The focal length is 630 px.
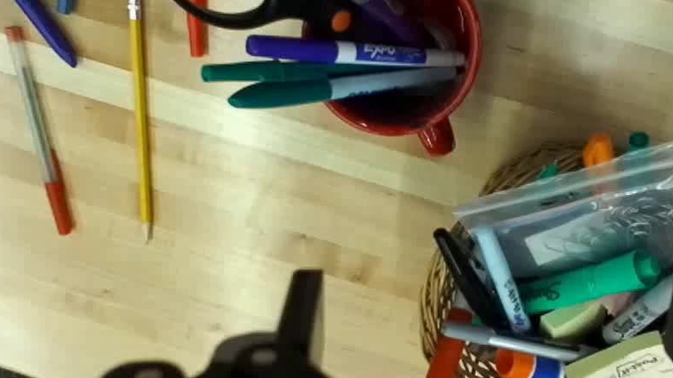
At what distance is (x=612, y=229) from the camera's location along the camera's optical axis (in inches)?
11.16

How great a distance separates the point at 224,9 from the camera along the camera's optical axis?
41.2 centimetres

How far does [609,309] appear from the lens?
0.316 meters

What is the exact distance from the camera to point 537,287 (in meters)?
0.315

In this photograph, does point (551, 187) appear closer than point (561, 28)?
Yes

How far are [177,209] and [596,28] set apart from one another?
0.306 meters

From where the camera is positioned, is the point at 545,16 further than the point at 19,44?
No

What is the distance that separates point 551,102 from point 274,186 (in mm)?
193

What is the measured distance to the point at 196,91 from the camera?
0.435 metres

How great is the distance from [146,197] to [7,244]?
5.32 inches

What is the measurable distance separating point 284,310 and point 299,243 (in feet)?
1.068

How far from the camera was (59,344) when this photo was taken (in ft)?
1.747

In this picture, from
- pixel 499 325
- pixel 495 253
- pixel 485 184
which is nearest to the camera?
pixel 495 253

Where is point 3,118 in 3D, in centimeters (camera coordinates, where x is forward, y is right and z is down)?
(47.4, -23.6, -4.9)

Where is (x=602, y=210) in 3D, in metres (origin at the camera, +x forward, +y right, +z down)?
(0.276, 0.120, 0.010)

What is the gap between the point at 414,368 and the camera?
1.539ft

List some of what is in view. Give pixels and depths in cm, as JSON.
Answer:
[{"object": "purple marker", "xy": [296, 48], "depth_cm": 30.8}, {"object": "light barrel", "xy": [377, 84], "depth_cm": 33.8}]

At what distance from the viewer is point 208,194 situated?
459 millimetres
